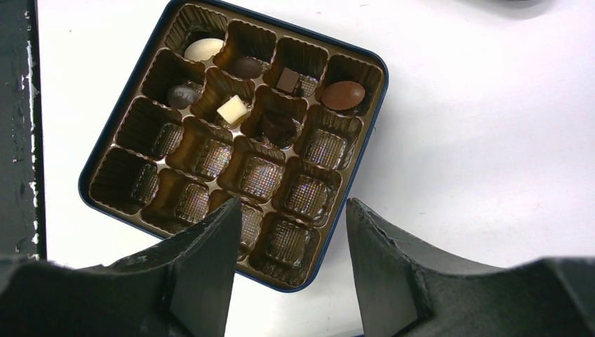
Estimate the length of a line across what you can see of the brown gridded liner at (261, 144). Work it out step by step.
Actual span ≈ 18.0 cm
Edge pixels: (128, 85), (347, 183)
Span in pixels = √((347 - 128)² + (183 - 85)²) = 240 px
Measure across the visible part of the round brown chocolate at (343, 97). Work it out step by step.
Actual span ≈ 2.4 cm
Edge pixels: (339, 81), (346, 108)
Span in pixels = √((346 - 339)² + (108 - 81)²) = 28 px
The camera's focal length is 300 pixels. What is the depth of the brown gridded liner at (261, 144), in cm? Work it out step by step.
Distance from the camera = focal length × actual span / span in pixels = 300 × 18.0 / 240 = 22.5 cm
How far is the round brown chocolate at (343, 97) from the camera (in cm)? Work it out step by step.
Distance from the camera = focal length × actual span / span in pixels = 300 × 2.4 / 28 = 25.7 cm
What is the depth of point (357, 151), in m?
0.216
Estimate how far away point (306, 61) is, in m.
0.253
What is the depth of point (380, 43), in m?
0.285
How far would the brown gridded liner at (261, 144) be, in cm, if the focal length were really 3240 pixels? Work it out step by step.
Distance from the camera = focal length × actual span / span in pixels = 3240 × 18.0 / 240 = 243.0 cm
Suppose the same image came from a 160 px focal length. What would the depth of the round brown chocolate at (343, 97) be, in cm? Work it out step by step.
Distance from the camera = focal length × actual span / span in pixels = 160 × 2.4 / 28 = 13.7 cm
